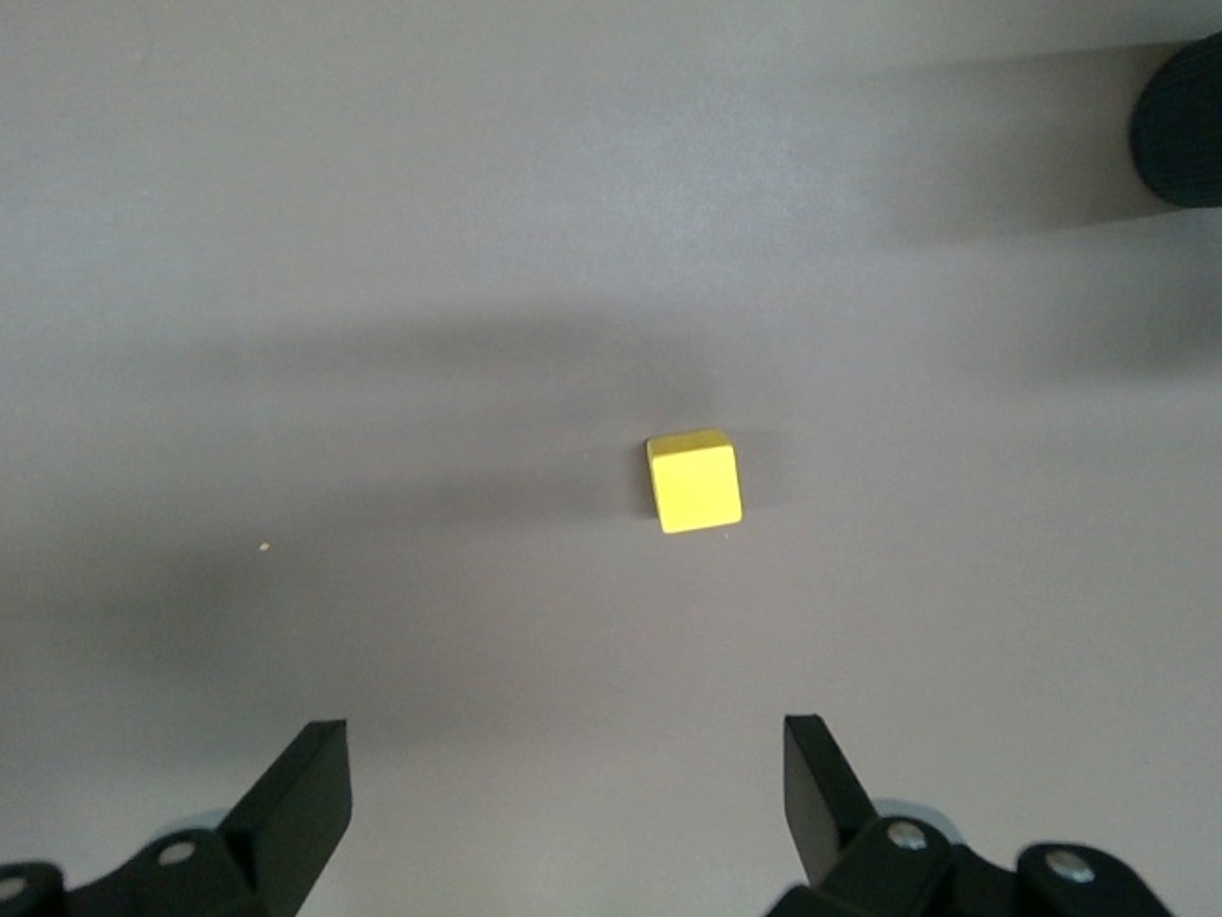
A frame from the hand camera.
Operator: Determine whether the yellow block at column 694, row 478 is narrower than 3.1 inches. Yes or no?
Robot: yes
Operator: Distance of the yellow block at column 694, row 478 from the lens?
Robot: 442 millimetres.
